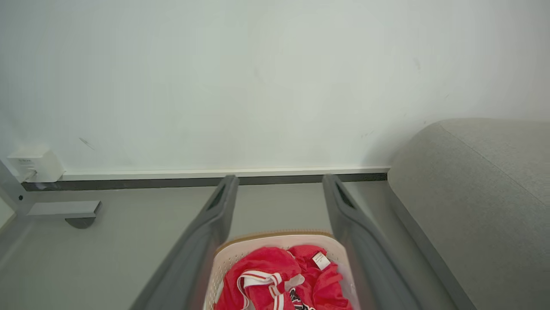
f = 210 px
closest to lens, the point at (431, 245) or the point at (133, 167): The point at (431, 245)
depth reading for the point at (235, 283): 39.8 centimetres
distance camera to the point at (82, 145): 56.6 centimetres
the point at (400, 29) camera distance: 49.7 centimetres
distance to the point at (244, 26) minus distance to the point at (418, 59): -9.8 centimetres
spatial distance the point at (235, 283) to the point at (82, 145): 56.9 centimetres
